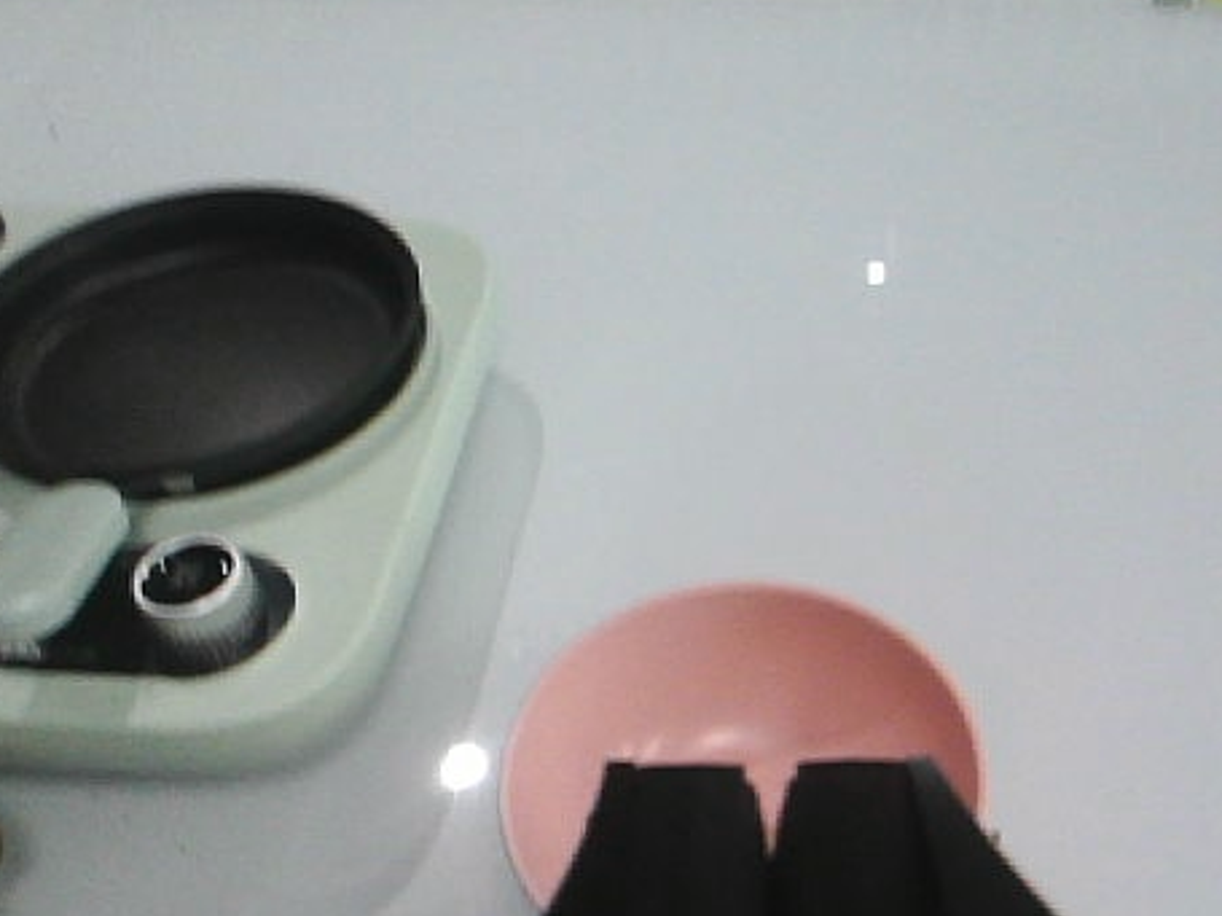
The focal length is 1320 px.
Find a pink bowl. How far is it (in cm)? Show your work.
Location: (764, 680)
Edges: (506, 770), (944, 676)
Size in pixels = √((944 − 506)² + (770 − 676)²) = 448 px
Real size ≈ 13.0 cm
Depth = focal length × real size ÷ size in pixels = 1320 × 13.0 ÷ 448 = 38.3 cm
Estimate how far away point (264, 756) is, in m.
0.396
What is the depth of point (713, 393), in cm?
56.2
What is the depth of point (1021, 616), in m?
0.479
